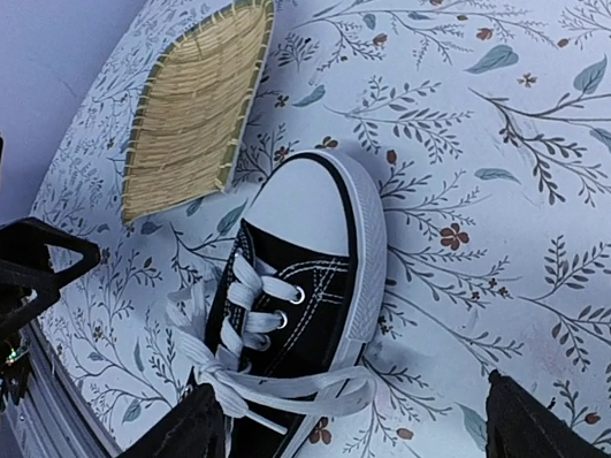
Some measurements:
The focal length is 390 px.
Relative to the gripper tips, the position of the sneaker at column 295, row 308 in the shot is higher.
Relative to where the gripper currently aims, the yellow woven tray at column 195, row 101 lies 144 mm to the left and 28 mm up.
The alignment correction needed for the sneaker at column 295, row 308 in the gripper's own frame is 27 mm to the left and 35 mm down.
